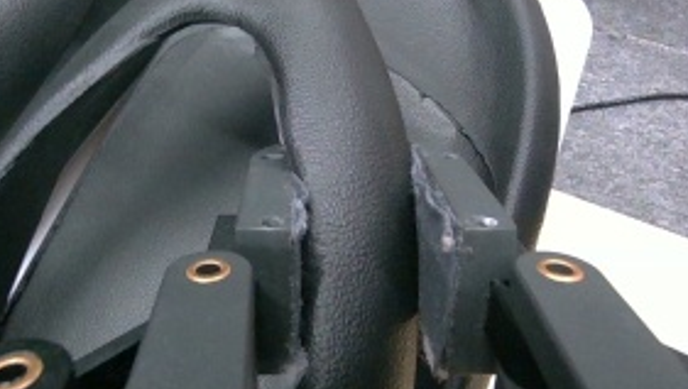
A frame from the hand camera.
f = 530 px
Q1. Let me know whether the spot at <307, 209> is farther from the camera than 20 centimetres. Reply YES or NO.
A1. NO

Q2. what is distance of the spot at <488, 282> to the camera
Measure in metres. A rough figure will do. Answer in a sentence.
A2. From where the picture was taken, the spot at <488, 282> is about 0.08 metres away.

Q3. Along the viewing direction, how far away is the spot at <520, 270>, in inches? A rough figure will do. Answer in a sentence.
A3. Measured from the camera, the spot at <520, 270> is 3 inches away.

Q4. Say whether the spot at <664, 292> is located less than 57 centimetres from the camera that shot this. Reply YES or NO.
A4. YES

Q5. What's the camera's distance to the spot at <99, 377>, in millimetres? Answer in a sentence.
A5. Seen from the camera, the spot at <99, 377> lies at a depth of 66 millimetres.

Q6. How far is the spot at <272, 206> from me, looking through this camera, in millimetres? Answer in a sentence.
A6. The spot at <272, 206> lies at roughly 83 millimetres from the camera.

